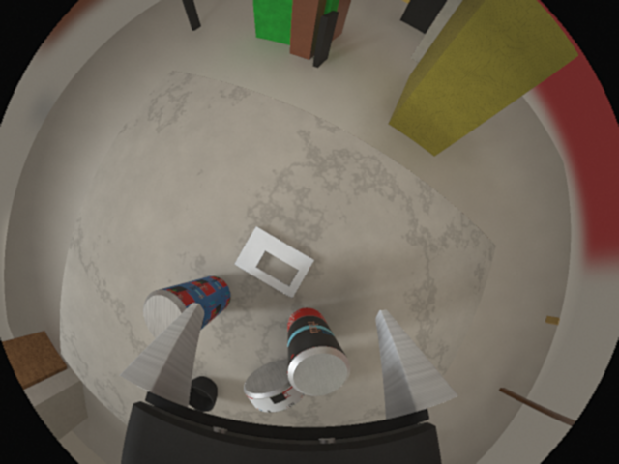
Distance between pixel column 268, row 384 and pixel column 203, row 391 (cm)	11.2 centimetres
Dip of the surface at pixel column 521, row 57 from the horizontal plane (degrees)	90 deg
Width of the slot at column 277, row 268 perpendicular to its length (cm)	2.6 centimetres
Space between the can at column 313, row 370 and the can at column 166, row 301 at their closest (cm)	8.5 centimetres
